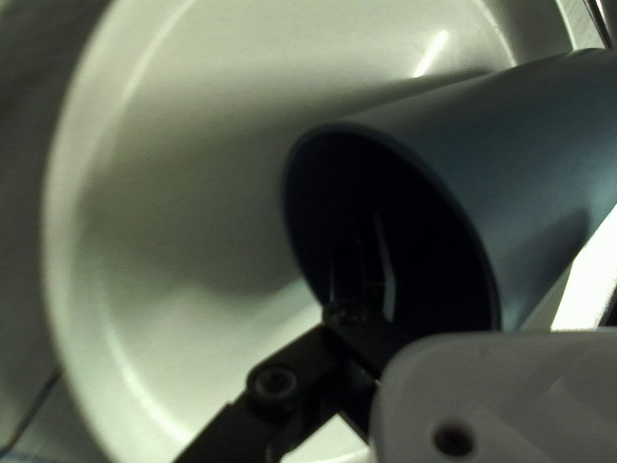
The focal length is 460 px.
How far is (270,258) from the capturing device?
17.8 centimetres

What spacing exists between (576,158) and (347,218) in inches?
3.11

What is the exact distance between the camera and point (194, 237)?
16.0cm

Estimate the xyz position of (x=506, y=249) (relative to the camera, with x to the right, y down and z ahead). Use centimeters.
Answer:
(5.0, 0.4, 11.4)

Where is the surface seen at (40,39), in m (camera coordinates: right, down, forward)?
(-0.075, -0.054, 0.131)

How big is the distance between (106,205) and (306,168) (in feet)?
0.21

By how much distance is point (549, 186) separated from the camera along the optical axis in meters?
0.13

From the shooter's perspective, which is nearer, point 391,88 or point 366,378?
point 366,378

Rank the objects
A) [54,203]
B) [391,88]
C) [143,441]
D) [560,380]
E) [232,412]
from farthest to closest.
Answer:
[391,88] → [143,441] → [54,203] → [232,412] → [560,380]

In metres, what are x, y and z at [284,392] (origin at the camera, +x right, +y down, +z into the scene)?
(-0.005, 0.033, 0.094)

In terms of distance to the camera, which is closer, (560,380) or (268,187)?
(560,380)

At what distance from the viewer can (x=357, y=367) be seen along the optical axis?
0.10m

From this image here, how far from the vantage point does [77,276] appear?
13.9 centimetres

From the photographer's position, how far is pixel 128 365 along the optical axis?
0.500 feet

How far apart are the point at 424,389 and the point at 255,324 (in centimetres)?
11.5

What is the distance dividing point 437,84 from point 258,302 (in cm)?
12.7

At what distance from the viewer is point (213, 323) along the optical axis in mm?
170

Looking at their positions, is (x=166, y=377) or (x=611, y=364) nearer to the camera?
(x=611, y=364)

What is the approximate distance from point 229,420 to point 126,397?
7.8 cm

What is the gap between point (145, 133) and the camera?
14.5cm

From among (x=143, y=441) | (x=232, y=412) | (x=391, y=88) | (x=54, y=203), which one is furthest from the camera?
(x=391, y=88)

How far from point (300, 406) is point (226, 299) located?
80 mm

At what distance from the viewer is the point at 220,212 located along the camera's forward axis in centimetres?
16.4
